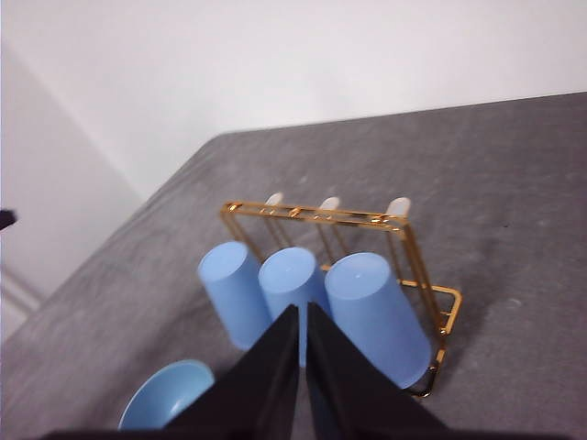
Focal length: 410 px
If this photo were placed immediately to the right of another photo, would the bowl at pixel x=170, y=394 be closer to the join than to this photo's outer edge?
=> yes
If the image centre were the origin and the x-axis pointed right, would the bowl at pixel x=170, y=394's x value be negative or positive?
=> negative
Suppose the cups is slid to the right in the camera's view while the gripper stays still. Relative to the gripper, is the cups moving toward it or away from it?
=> away from it
